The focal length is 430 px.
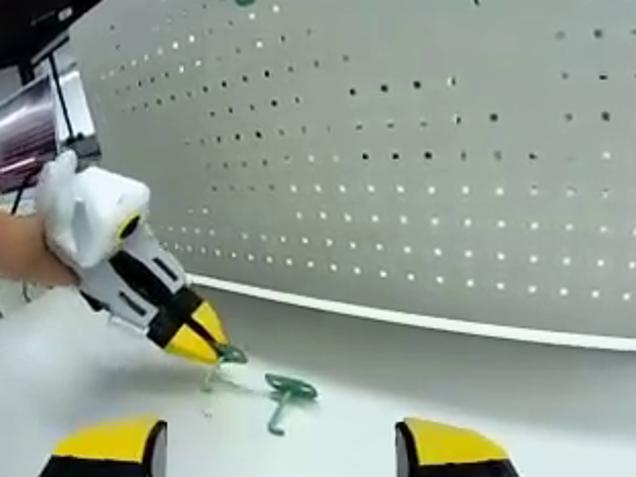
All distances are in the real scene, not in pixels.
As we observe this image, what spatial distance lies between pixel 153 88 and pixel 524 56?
0.36 m

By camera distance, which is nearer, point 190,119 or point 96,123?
point 190,119

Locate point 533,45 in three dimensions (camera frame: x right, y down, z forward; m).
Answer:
(0.137, -0.117, 0.227)

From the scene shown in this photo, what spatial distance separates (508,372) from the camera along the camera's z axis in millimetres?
294

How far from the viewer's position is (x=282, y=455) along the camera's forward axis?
0.27 meters

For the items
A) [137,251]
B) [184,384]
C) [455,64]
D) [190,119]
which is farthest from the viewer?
[190,119]

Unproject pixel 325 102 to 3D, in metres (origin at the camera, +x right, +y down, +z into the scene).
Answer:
(0.007, -0.105, 0.326)

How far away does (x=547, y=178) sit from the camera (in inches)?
10.26

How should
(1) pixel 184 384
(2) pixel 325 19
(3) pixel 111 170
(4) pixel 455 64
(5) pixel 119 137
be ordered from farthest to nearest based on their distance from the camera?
(3) pixel 111 170 → (5) pixel 119 137 → (1) pixel 184 384 → (2) pixel 325 19 → (4) pixel 455 64

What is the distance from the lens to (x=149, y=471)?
7.9 cm

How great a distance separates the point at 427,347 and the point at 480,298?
0.06 metres

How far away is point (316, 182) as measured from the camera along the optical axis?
14.37 inches

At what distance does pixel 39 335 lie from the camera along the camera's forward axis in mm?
472

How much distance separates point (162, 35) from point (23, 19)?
17.14 inches

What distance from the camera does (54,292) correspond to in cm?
59.6

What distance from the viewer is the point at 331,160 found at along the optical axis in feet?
1.14

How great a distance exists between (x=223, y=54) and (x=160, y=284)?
209 millimetres

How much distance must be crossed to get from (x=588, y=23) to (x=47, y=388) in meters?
0.55

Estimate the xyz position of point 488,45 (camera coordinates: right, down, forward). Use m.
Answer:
(0.112, -0.121, 0.242)

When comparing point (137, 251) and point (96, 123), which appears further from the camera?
point (96, 123)

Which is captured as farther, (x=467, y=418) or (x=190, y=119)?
(x=190, y=119)

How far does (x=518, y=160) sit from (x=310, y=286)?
0.24 meters

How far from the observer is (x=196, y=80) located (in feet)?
1.26
